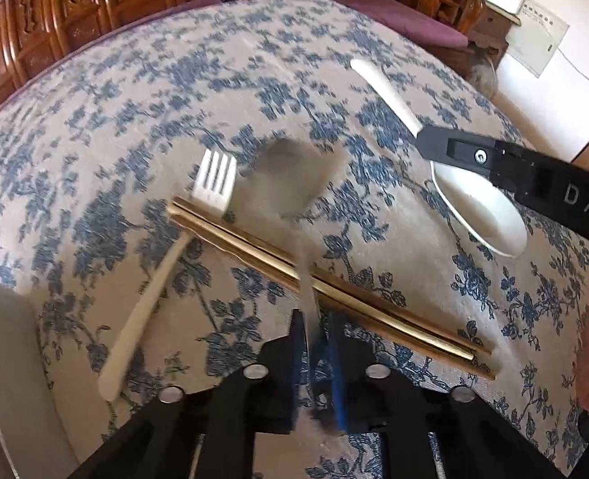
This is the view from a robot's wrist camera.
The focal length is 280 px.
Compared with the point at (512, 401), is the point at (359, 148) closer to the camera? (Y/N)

N

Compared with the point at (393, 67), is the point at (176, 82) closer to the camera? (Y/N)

Y

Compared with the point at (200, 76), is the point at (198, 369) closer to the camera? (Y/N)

Y

